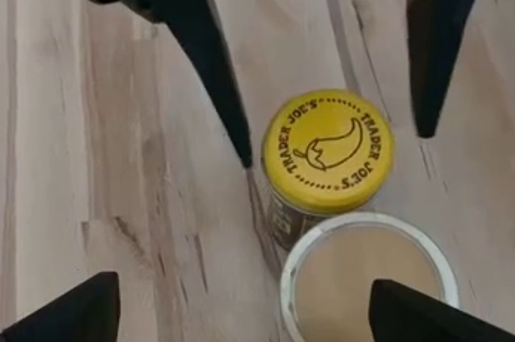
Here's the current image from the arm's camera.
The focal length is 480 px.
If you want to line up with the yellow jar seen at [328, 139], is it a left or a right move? right
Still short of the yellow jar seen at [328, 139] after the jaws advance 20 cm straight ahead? no
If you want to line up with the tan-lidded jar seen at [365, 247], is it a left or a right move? right
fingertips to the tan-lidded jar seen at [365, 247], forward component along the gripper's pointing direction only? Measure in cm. 5.8 cm
